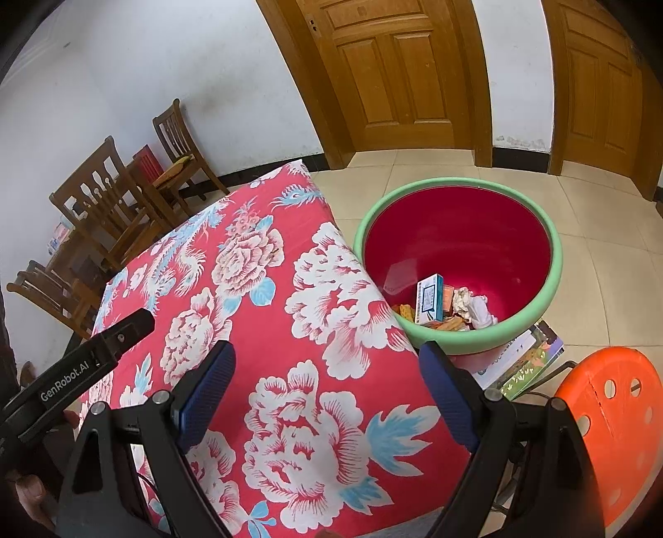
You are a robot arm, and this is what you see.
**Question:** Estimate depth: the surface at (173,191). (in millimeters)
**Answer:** 1444 millimeters.

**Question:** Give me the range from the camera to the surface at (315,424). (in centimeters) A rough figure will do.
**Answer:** It's 17 centimeters away.

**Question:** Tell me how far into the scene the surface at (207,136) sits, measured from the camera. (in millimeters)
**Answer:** 1581 millimeters.

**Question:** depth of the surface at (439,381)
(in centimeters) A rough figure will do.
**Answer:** Approximately 9 centimeters.

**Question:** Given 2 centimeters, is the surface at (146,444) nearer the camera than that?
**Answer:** No.

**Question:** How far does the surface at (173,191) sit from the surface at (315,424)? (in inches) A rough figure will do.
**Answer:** Around 71 inches, point to point.

